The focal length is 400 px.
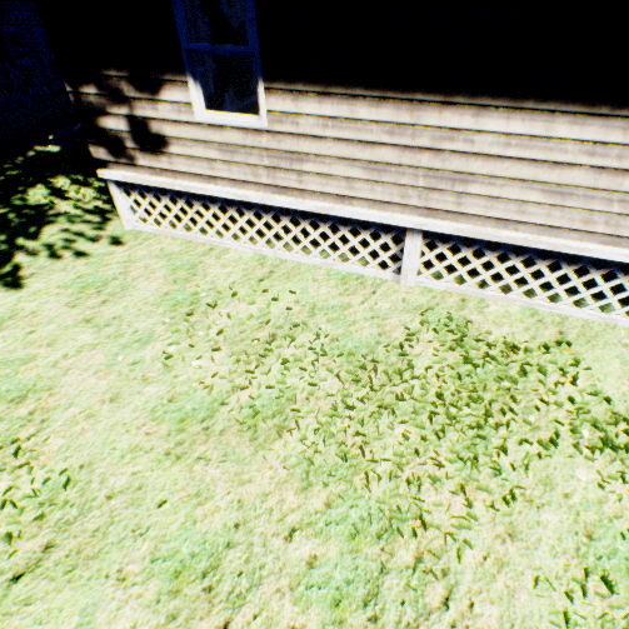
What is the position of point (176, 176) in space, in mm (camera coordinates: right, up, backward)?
(-2042, 2057, -6027)

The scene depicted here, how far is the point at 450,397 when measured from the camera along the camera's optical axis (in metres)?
4.22

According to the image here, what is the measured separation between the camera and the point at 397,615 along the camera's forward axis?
9.31ft

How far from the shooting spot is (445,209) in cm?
480

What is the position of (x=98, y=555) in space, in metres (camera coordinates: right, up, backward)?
(-1.68, -1.88, -3.23)

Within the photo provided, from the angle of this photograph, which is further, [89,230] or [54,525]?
[89,230]

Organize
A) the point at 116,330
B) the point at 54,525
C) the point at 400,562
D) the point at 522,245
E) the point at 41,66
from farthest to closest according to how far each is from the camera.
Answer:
the point at 41,66 > the point at 116,330 > the point at 522,245 > the point at 54,525 > the point at 400,562

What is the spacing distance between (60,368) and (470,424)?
4.55 m

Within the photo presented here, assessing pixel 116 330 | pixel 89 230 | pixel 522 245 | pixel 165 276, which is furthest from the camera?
pixel 89 230

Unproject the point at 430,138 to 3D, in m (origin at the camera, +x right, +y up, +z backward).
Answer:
(1.29, 1.96, -4.36)

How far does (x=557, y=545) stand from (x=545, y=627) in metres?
0.59

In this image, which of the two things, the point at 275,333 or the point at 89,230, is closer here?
the point at 275,333

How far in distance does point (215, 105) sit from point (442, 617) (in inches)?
364

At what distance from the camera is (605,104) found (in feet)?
11.8

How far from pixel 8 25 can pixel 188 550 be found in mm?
24183

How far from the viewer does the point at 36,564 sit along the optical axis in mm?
3200

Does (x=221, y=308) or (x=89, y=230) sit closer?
(x=221, y=308)

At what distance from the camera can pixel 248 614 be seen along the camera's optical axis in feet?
9.48

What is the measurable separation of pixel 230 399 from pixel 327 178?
2.98 metres

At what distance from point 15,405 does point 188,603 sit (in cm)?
286

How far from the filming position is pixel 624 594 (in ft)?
9.37

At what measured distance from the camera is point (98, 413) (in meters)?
4.24

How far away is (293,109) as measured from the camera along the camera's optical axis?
4.74m
